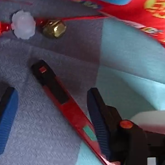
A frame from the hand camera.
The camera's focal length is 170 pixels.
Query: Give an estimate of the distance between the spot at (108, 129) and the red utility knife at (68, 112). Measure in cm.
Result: The actual distance between the spot at (108, 129) and the red utility knife at (68, 112) is close to 5 centimetres.
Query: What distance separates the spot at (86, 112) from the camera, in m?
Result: Seen from the camera, the spot at (86, 112) lies at a depth of 0.14 metres.
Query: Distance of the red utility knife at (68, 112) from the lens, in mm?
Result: From the lens, the red utility knife at (68, 112) is about 132 millimetres away.
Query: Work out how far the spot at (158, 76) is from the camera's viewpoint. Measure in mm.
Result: The spot at (158, 76) has a depth from the camera of 176 millimetres.
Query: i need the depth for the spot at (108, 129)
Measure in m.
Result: The spot at (108, 129) lies at roughly 0.08 metres from the camera.
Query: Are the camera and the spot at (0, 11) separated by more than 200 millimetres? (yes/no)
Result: No.
